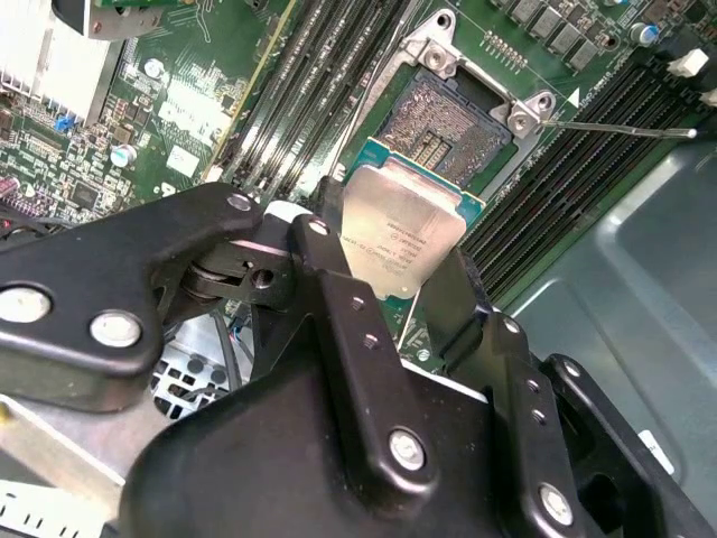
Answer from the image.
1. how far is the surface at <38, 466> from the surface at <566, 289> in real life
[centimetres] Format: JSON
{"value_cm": 21.7}
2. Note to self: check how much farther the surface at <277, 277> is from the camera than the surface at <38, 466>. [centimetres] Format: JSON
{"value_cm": 4.7}
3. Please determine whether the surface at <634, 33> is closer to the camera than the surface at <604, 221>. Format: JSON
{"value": true}
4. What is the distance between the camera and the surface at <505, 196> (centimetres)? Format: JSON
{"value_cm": 21.4}
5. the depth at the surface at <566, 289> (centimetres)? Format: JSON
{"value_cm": 21.9}
